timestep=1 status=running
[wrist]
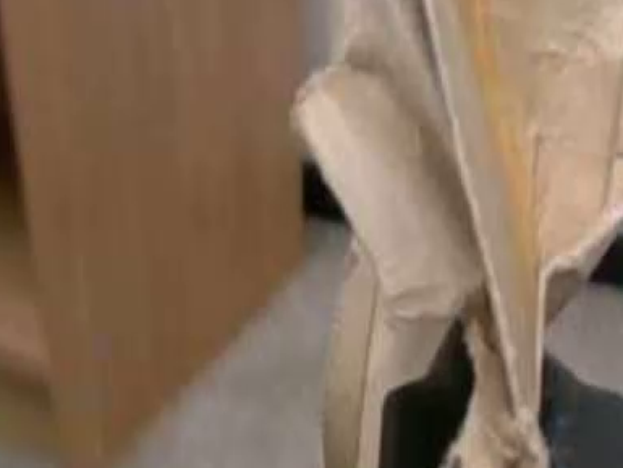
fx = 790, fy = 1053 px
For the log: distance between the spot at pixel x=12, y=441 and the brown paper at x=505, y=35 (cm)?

around 51.9 cm

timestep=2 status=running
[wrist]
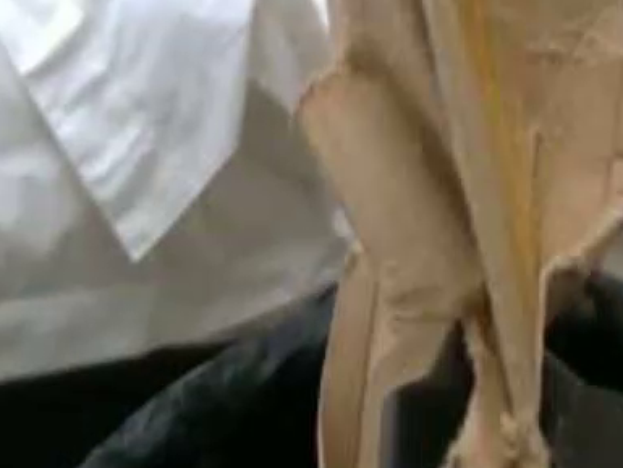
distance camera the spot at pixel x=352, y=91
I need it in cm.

around 12.8 cm

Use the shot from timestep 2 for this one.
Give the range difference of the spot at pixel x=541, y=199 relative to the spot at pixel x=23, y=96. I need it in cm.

around -40.4 cm

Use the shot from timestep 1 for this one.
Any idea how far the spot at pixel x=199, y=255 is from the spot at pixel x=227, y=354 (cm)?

around 9.8 cm

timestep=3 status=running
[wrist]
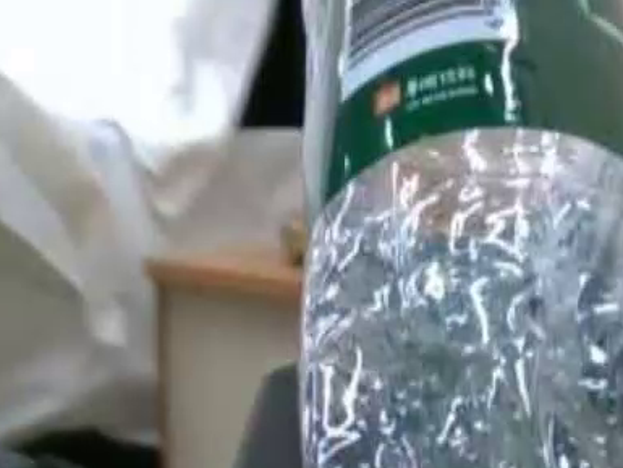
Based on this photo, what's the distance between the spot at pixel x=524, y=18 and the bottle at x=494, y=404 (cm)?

around 4.7 cm

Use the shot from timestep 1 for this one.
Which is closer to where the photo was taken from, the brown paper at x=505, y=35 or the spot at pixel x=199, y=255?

the brown paper at x=505, y=35

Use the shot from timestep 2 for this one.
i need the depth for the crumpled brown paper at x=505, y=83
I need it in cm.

around 12.1 cm

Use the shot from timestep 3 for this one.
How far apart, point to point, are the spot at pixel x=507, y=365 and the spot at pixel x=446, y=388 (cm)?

around 0.7 cm

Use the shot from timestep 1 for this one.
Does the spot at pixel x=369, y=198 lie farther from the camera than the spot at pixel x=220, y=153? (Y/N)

N

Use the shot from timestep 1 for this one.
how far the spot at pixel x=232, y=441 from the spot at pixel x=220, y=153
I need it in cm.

around 16.0 cm

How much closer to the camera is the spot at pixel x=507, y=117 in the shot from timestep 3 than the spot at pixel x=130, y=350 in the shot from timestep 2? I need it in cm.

45.6 cm

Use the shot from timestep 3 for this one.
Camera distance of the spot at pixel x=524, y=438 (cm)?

around 8.2 cm

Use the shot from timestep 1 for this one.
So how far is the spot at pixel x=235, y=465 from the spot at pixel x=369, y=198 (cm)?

around 46.1 cm

